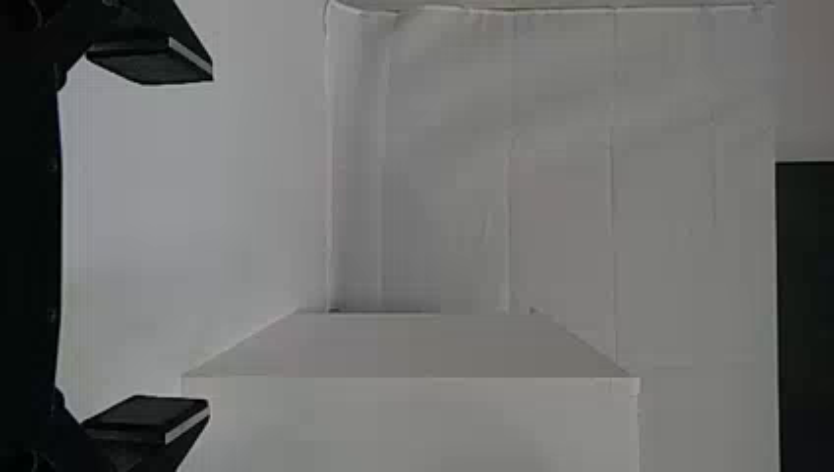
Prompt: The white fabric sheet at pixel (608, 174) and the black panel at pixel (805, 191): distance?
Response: 47.7 cm.

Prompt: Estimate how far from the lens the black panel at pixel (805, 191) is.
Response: 98.2 cm.

